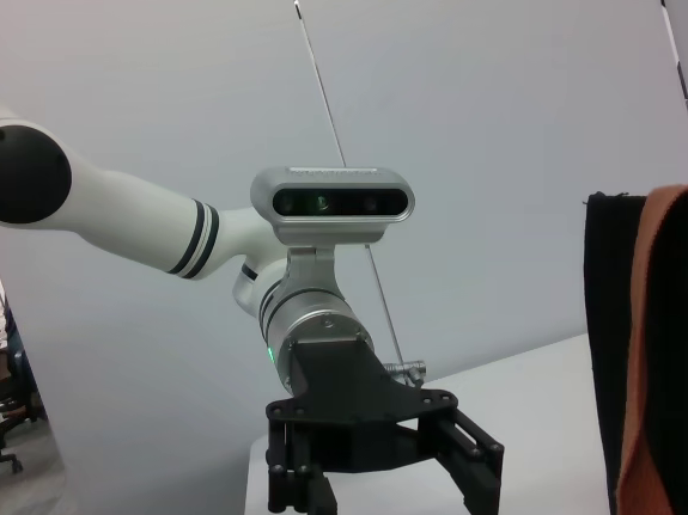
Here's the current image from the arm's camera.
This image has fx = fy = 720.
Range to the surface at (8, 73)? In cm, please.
74.2
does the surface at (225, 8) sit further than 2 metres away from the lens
no
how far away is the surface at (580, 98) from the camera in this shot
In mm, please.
815
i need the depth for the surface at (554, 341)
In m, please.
0.831
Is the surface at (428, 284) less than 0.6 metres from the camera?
no
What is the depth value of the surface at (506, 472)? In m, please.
0.530
